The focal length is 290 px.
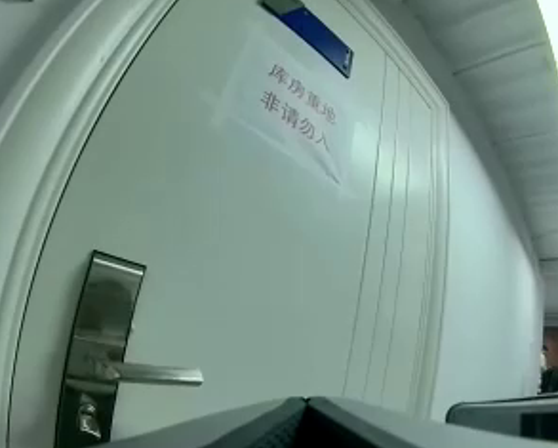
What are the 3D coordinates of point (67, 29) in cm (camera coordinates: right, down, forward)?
(-28.4, -26.5, 30.2)

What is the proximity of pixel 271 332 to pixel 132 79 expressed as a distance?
1.534 ft

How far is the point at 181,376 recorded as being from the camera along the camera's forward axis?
37.8 cm

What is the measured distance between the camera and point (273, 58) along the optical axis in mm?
562

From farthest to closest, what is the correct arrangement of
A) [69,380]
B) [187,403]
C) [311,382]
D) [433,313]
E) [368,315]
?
[433,313] → [368,315] → [311,382] → [187,403] → [69,380]

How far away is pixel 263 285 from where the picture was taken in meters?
0.488

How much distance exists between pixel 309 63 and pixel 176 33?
0.318m

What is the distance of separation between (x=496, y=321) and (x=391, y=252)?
3.295 feet

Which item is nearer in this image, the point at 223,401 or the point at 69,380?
the point at 69,380

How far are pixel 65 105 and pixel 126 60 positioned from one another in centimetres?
12.1

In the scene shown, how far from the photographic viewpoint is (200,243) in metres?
0.428

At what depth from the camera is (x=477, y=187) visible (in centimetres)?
119.9

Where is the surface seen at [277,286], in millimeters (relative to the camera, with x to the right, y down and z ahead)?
(-4, 113, 504)

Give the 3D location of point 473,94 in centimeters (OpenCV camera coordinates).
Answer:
(101.0, -70.2, 127.5)

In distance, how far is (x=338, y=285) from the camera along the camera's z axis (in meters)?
0.596

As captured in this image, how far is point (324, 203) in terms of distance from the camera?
0.603 m

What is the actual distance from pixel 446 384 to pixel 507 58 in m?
1.434

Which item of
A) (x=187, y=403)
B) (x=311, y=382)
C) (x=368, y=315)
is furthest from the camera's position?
(x=368, y=315)

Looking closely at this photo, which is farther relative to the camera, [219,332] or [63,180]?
[219,332]

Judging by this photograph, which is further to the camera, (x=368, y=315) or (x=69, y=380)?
(x=368, y=315)

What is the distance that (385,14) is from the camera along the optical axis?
91.5 cm

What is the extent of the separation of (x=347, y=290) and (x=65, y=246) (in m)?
0.528

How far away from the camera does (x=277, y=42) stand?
57.4 cm
